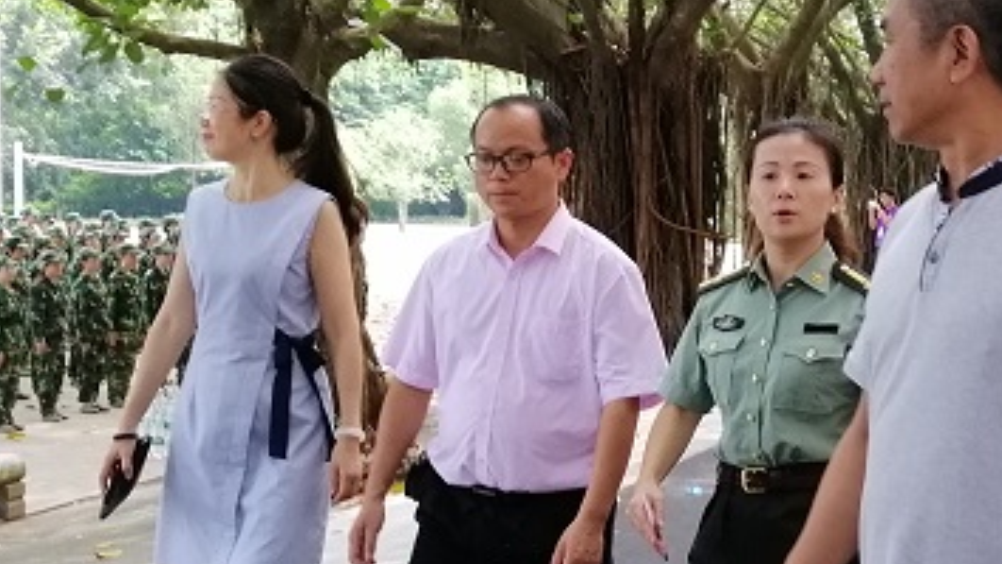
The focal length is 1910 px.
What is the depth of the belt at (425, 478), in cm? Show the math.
Opposite edges: (410, 498), (559, 492)
Real size ≈ 30.4 cm
Apparent size = √((559 − 410)² + (498 − 492)²) = 149 px
Depth = focal length × real size / apparent size = 1910 × 30.4 / 149 = 389.7 cm
